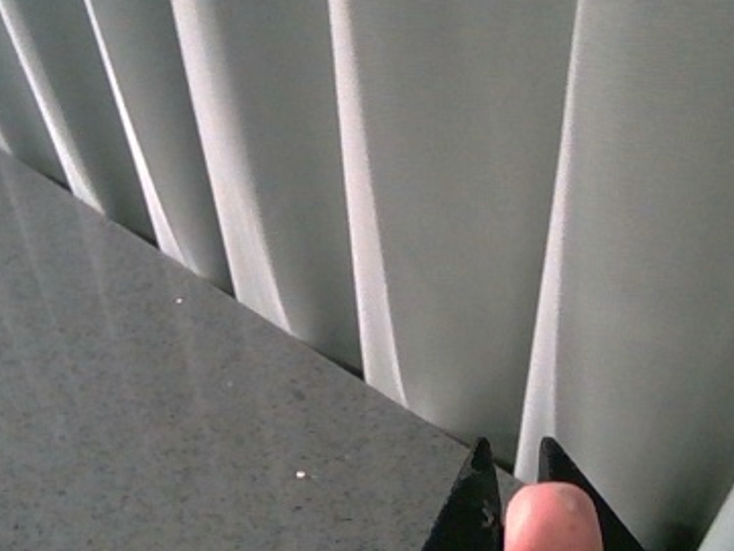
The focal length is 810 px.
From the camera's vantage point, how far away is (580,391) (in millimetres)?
413

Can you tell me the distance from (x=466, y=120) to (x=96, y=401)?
1.150ft

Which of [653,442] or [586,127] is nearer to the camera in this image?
[586,127]

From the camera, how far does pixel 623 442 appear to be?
1.386 feet

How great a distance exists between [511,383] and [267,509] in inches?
6.63

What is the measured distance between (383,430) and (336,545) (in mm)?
92

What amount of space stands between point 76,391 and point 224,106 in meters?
0.239

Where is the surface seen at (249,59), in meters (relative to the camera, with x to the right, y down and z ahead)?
(-0.069, -0.127, 0.482)

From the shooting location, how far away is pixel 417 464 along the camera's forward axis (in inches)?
20.38

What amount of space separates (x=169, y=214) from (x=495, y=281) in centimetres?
32.0

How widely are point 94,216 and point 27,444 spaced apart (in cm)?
28.4

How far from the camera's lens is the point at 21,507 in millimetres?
519

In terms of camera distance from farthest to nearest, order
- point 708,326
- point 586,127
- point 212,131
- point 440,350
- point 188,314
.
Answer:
point 188,314, point 212,131, point 440,350, point 708,326, point 586,127

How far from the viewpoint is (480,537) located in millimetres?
77

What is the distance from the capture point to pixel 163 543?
0.488 m

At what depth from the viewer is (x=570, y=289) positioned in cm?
37.0

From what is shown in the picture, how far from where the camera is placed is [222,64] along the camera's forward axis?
493mm

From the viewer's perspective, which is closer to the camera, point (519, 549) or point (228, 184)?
point (519, 549)

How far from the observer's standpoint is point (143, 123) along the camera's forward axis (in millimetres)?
614

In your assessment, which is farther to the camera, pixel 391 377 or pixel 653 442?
pixel 391 377

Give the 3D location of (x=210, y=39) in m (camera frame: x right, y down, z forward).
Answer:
(-0.092, -0.139, 0.485)

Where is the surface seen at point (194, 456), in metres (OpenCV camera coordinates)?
(-0.113, 0.119, 0.539)

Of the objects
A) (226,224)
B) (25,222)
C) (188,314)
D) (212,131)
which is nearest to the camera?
(212,131)
